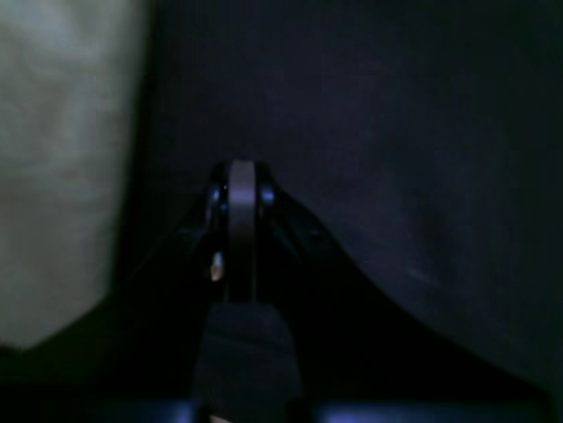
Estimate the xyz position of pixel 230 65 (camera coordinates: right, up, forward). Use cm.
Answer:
(-2.6, 7.4, 16.2)

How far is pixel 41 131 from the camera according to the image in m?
0.171

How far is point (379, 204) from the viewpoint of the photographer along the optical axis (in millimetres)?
167

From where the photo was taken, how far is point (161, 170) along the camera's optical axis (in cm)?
17.1

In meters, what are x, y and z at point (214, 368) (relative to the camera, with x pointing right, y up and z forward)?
(-0.040, -0.093, 0.187)

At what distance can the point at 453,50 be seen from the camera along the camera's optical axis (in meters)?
0.156

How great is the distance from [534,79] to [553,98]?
0.49 inches

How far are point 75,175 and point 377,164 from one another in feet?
0.544

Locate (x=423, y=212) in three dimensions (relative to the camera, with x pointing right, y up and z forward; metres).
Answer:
(0.069, 0.000, 0.167)

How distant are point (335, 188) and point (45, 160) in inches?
6.52

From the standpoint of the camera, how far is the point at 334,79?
6.30 inches

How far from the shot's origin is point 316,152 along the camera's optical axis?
0.166 meters

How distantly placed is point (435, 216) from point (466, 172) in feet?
0.081

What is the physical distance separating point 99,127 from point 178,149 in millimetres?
48

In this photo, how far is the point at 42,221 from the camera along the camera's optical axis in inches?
7.02

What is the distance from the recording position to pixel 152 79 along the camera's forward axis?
0.540 ft

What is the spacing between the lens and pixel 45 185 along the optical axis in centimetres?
17.5

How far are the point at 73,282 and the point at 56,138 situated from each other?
0.086 metres
